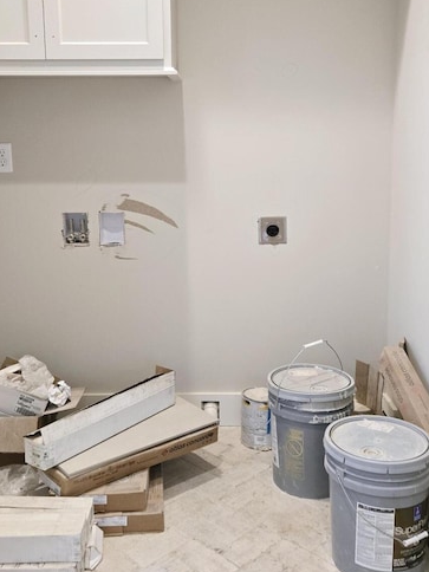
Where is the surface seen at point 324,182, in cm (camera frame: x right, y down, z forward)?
(48, -46, 279)

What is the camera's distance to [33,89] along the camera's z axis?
8.69ft

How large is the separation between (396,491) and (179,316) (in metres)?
1.28

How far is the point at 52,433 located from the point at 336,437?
3.15 feet

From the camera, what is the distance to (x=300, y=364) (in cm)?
271

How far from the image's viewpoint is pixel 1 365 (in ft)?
9.57

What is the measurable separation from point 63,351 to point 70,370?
0.30 feet

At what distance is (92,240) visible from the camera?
282 cm

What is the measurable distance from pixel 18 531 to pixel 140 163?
148cm

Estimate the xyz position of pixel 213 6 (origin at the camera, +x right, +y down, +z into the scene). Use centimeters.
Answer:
(0, -118, 259)

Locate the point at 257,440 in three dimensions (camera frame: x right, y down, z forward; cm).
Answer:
(18, 64, 281)

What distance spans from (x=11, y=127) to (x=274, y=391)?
1551 mm

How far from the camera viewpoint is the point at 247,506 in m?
2.43

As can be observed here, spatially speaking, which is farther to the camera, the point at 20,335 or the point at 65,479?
the point at 20,335

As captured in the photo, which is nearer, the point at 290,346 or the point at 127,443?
the point at 127,443

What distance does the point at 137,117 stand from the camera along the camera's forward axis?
2.70 m

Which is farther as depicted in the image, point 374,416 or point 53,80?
point 53,80

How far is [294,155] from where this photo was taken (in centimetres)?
275

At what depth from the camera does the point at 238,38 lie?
2.62 m

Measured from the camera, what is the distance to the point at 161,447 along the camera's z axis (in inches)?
95.6

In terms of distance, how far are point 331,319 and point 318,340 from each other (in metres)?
0.16
